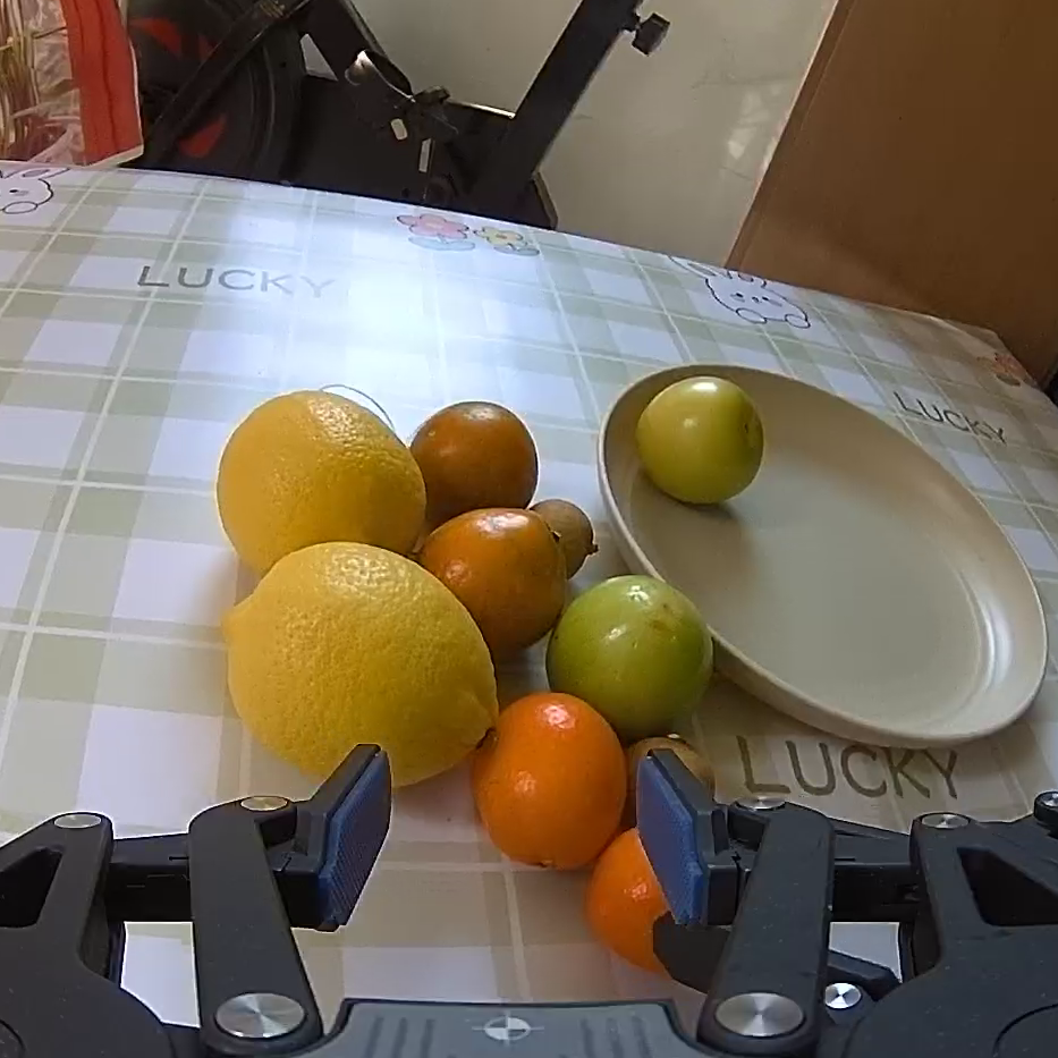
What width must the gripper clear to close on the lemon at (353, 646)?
Approximately 5.9 cm.
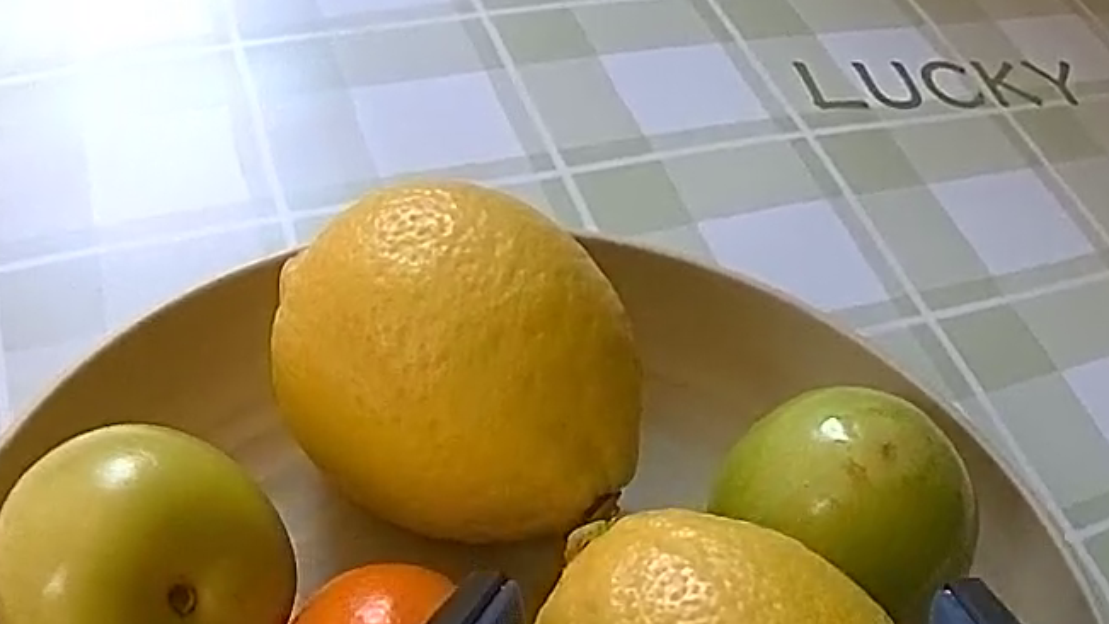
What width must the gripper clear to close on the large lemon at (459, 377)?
Approximately 5.7 cm.
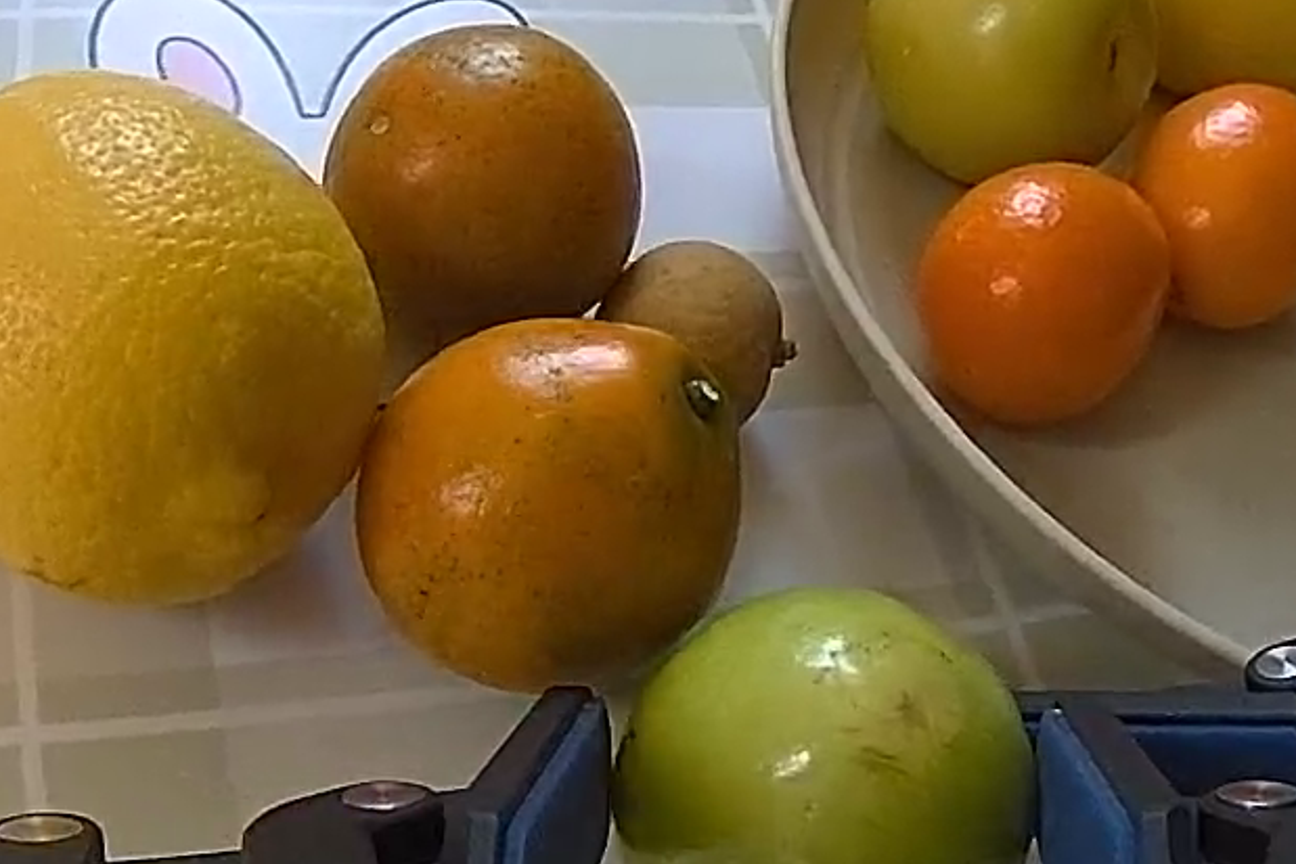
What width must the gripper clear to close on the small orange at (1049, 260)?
Approximately 3.8 cm.
